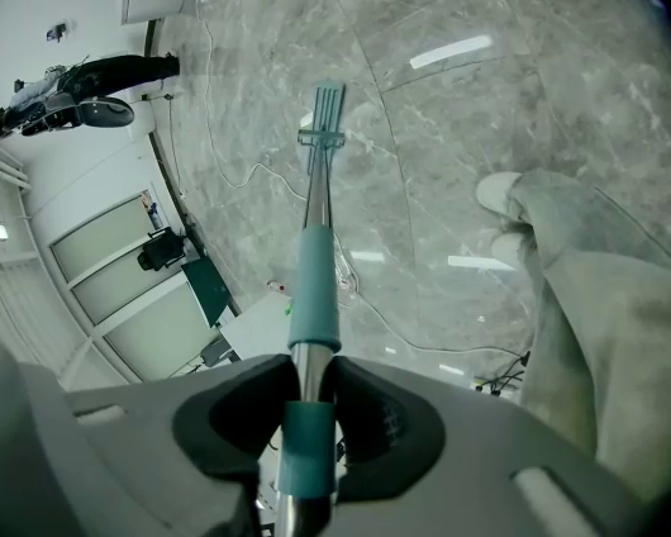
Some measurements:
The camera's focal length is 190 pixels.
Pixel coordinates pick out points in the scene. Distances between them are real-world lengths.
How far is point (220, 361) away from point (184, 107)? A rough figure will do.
4.0 meters.
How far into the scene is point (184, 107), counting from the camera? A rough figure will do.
1.0 meters.
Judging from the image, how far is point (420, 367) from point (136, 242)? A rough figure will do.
4.2 meters.
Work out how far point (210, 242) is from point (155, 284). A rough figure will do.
1.7 meters.
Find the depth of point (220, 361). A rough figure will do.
3.1 meters.
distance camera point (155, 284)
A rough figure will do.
2.6 meters.
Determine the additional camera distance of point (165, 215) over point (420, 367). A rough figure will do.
1.6 meters.
